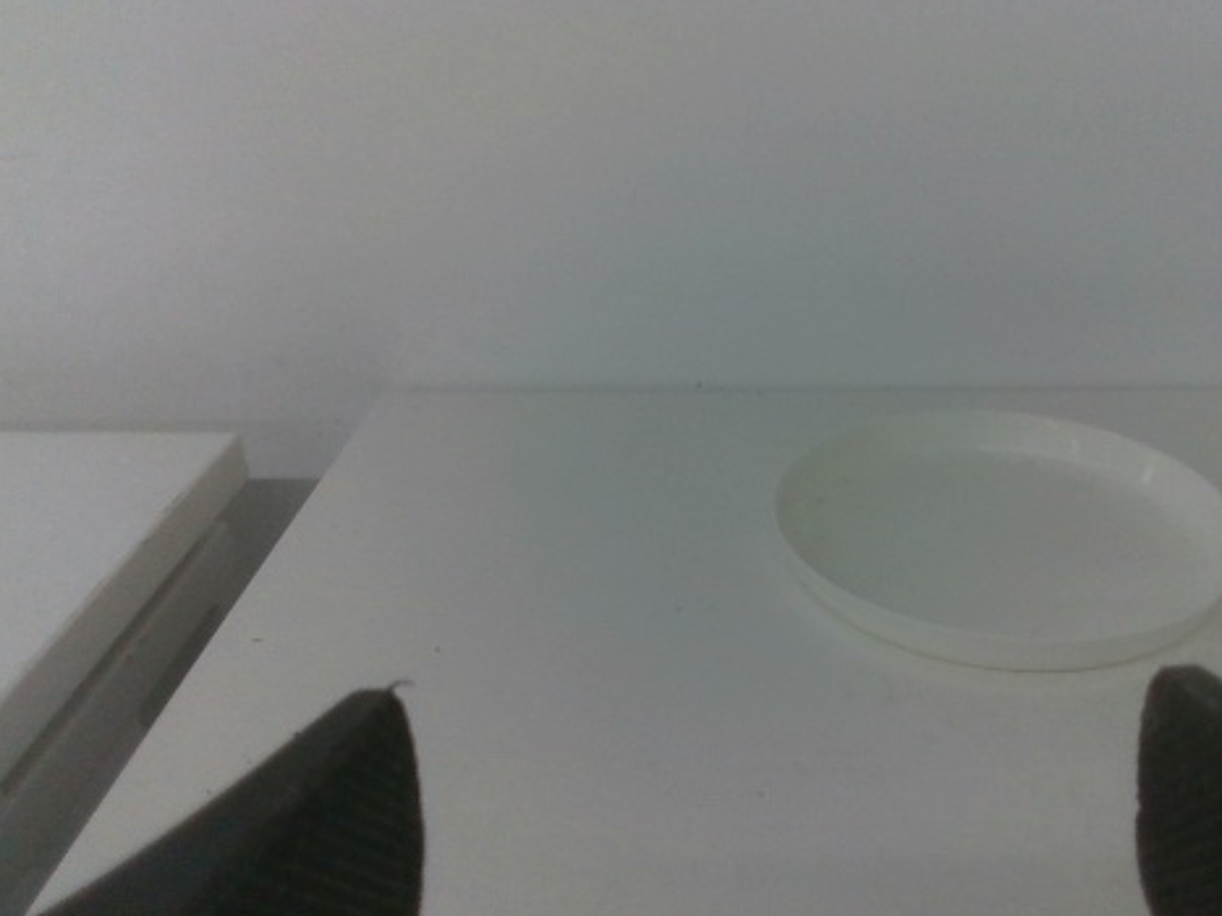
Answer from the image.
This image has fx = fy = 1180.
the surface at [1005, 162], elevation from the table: 117 mm
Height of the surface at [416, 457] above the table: 0 mm
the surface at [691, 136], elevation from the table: 131 mm
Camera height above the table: 250 mm
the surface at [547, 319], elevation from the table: 36 mm
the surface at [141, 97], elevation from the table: 151 mm
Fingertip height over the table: 170 mm
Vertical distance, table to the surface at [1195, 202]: 96 mm
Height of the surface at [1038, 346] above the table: 19 mm
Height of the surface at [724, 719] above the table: 0 mm
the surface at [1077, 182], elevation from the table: 107 mm
